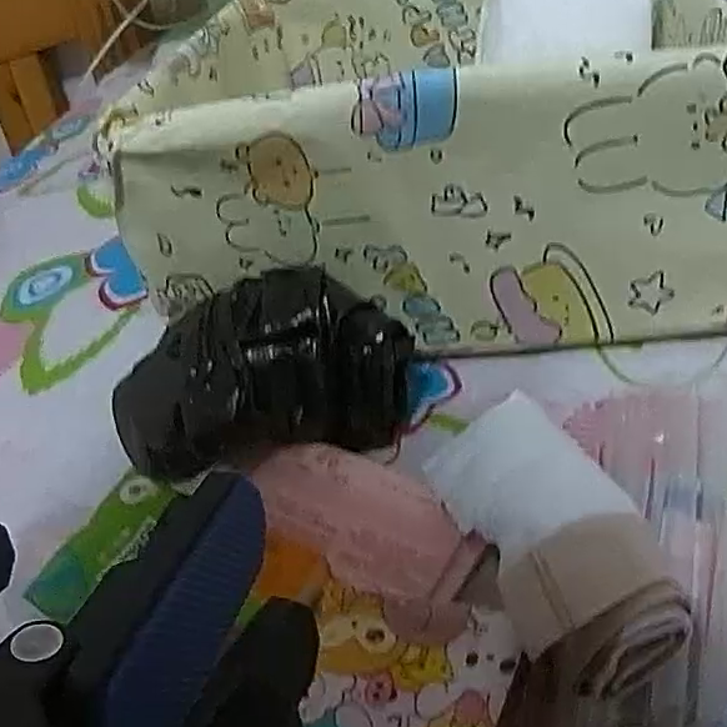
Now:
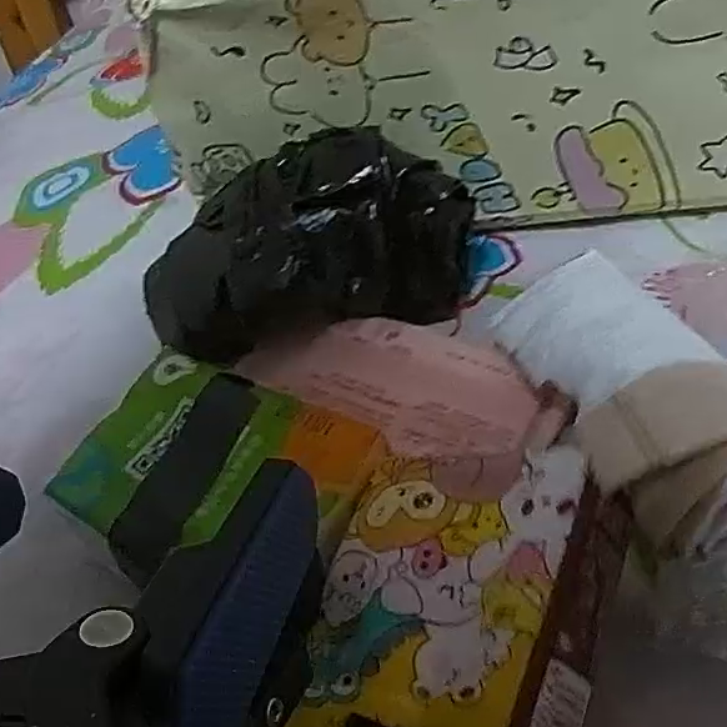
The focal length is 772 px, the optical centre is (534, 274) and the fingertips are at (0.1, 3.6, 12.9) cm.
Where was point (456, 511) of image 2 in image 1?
[405, 651]
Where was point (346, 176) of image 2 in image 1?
[289, 318]
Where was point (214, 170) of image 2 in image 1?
[177, 297]
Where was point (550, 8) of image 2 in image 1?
[480, 159]
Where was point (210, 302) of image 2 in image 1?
[168, 427]
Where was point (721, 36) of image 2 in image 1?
[645, 183]
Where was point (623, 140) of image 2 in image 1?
[555, 280]
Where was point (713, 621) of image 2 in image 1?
out of view
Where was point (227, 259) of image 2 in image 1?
[182, 388]
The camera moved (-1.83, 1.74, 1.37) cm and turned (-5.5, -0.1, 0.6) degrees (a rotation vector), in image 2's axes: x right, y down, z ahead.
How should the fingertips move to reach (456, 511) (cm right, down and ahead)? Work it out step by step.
Same point in image 1: (405, 651)
Lens distortion: too large to triangulate
Depth: about 13.2 cm
Right of the camera: about -1.4 cm
Down from the camera: about 4.2 cm
Offset = (right, down, depth) - fingertips = (-1.4, 4.2, 13.2) - (0.1, 3.6, 12.9) = (-1.5, 0.6, 0.3) cm
Between the fingers? yes
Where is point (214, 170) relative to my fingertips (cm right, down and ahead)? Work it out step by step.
Same point in image 1: (177, 297)
Lens distortion: too large to triangulate
Depth: about 21.3 cm
Right of the camera: about -9.5 cm
Down from the camera: about -3.1 cm
Offset = (right, down, depth) - fingertips = (-9.5, -3.1, 21.3) - (0.1, 3.6, 12.9) = (-9.6, -6.7, 8.4) cm
Between the fingers? no
